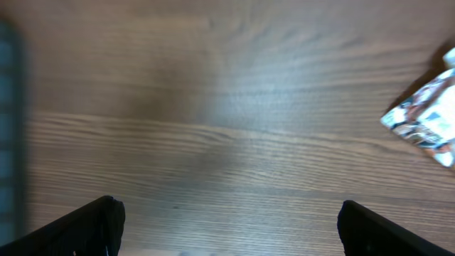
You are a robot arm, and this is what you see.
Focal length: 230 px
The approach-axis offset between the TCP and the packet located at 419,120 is 6.9 in.
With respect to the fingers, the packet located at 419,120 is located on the right.
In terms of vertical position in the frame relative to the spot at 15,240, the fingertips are further up.
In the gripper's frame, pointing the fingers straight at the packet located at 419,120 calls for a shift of 8.8 in right and 1.5 in down.
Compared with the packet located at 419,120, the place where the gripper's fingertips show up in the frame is lower.
